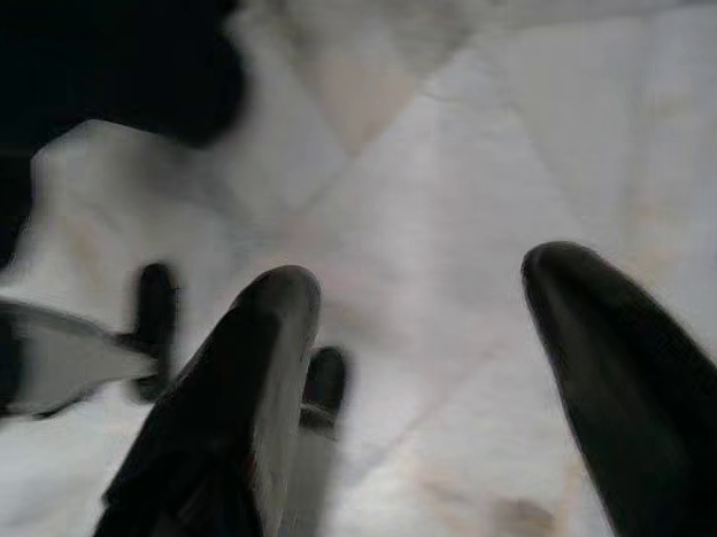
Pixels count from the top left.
- How far is the point at 405,383 from where the picture was taken?
- about 62.8 cm
- How far is the point at 362,362 from where the picture was taken?
- about 63.1 cm
- How far is the point at 374,422 from where the picture was taken?
- about 63.2 cm
